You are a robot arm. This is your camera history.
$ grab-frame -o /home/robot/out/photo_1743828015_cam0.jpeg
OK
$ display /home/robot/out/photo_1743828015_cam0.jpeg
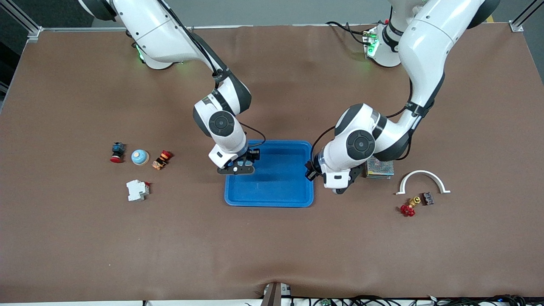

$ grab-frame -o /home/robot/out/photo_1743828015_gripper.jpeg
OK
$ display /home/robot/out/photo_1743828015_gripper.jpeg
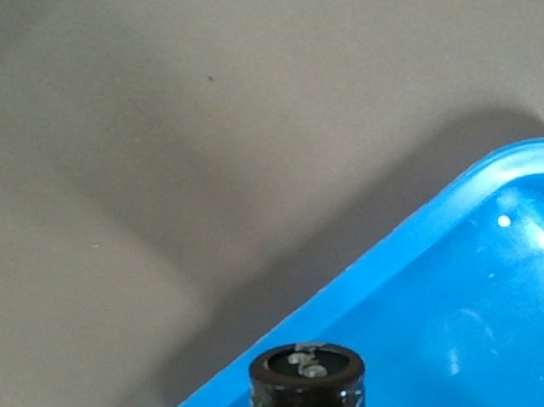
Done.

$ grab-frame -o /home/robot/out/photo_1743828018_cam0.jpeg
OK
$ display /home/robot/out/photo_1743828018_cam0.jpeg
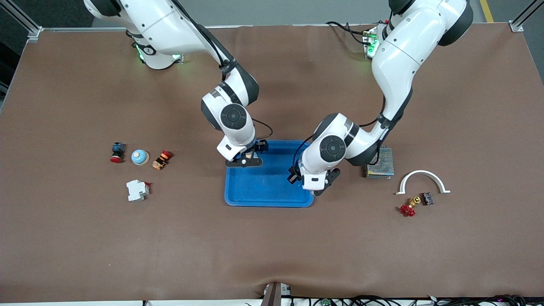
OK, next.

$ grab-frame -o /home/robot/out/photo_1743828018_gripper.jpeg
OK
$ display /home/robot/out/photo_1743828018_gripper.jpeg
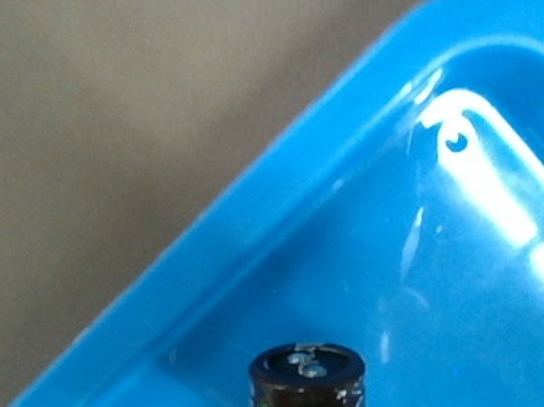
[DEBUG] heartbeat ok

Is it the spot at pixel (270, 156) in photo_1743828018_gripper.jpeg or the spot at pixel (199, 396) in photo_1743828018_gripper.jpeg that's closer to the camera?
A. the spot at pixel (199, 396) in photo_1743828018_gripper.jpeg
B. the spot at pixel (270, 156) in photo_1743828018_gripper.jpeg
B.
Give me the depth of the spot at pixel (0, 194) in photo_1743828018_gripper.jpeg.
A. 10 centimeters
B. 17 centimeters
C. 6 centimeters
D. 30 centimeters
B.
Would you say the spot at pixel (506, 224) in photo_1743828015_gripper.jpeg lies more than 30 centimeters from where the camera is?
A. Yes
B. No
B.
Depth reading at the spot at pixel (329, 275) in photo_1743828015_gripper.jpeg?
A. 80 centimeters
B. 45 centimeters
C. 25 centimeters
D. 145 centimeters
C.
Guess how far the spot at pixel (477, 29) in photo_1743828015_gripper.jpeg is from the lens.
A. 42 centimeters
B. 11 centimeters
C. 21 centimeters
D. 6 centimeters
C.
